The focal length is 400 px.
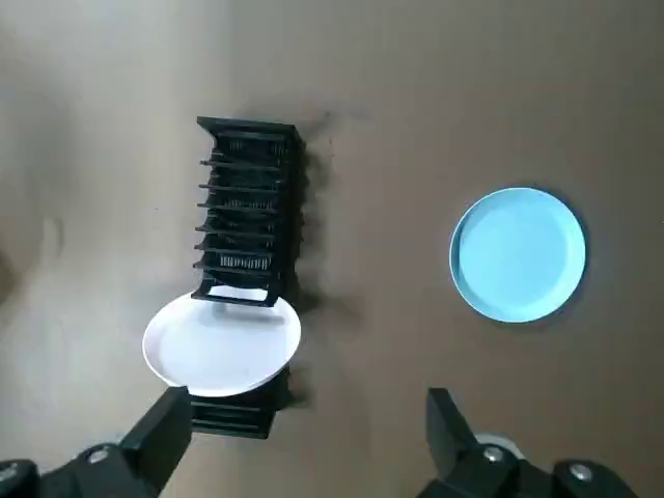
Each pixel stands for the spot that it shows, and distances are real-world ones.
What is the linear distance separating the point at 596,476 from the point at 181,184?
1.861ft

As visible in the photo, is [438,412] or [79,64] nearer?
[438,412]

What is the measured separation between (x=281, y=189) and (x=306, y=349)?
230 millimetres

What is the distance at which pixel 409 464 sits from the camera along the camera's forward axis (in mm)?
591

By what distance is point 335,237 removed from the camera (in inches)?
22.29

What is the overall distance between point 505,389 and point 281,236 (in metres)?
0.390

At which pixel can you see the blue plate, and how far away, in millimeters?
(517, 254), 560 millimeters

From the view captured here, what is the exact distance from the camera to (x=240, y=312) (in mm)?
542

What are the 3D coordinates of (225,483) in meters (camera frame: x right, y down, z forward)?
(-0.162, 0.351, 0.599)

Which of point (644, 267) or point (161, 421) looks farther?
point (644, 267)

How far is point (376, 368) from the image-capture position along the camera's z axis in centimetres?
58.0

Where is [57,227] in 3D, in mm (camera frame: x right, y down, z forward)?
(-396, -33, 573)

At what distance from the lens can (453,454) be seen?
10.9cm

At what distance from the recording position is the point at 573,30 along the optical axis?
0.536 metres

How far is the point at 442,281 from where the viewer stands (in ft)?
1.862

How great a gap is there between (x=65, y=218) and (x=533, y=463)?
0.768 metres

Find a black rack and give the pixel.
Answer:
(248,198)

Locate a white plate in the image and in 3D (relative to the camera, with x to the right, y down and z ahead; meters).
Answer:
(222, 344), at (-0.137, 0.117, 0.497)

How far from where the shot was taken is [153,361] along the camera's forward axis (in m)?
0.442

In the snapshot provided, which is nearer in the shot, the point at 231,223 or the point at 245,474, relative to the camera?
the point at 231,223
